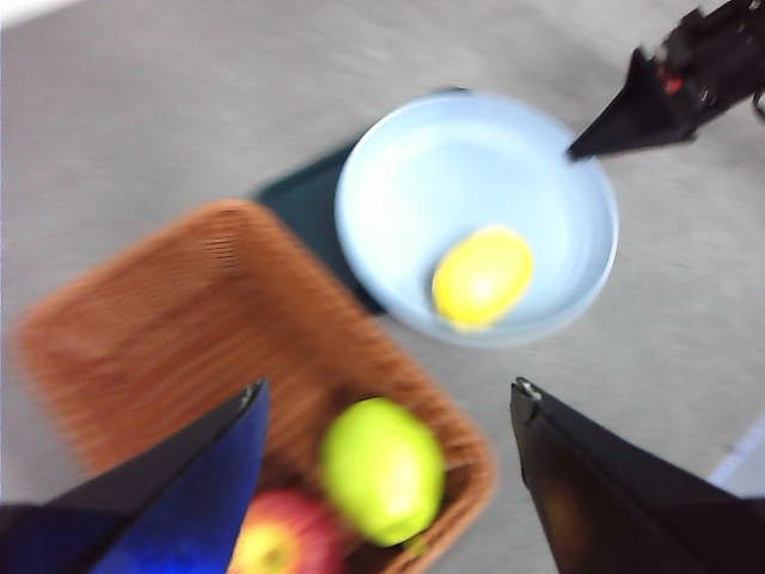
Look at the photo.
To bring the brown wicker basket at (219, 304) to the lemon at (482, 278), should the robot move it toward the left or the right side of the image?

right

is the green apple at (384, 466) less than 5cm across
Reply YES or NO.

NO

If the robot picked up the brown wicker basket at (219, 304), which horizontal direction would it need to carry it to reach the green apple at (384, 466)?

right

